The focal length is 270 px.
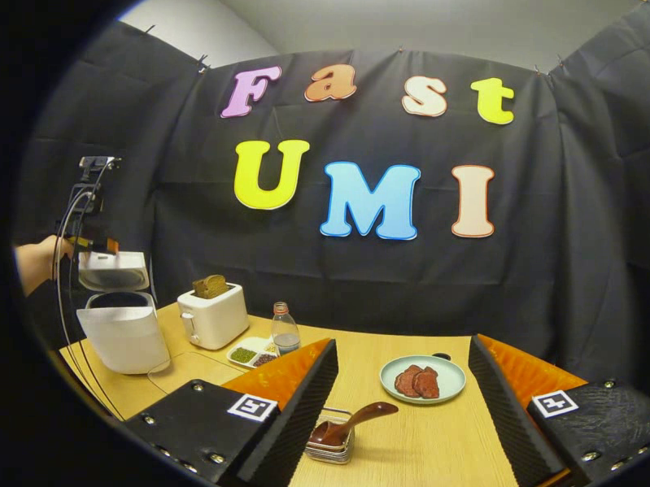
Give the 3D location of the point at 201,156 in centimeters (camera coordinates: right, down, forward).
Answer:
(-61.8, -43.5, 107.7)

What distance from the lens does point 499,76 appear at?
76.0 centimetres

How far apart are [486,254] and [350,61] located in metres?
1.111

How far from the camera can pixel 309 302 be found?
3.189ft

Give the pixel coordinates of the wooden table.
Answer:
(416, 454)

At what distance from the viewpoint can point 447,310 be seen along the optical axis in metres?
0.816

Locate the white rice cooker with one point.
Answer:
[123, 332]

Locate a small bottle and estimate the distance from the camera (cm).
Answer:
[284,330], 52.6 cm

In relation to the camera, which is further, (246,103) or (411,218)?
(246,103)

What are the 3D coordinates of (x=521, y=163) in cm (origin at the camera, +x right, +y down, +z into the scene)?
(71.3, -34.8, 72.7)

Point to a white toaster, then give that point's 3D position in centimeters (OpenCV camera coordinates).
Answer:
[211,315], at (-32.2, 21.4, 63.8)

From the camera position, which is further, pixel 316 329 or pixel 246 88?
pixel 246 88

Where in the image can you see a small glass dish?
[331, 453]

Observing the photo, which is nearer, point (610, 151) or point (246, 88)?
point (610, 151)

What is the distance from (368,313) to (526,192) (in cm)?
78.2

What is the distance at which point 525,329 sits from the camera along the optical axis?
0.677 meters

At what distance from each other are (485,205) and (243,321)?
93.1 cm

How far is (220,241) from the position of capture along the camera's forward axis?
3.494 feet

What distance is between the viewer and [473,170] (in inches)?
31.06

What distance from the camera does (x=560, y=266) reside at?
60.9 cm

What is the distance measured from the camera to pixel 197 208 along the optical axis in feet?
3.552

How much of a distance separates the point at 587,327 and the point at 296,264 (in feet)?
3.378
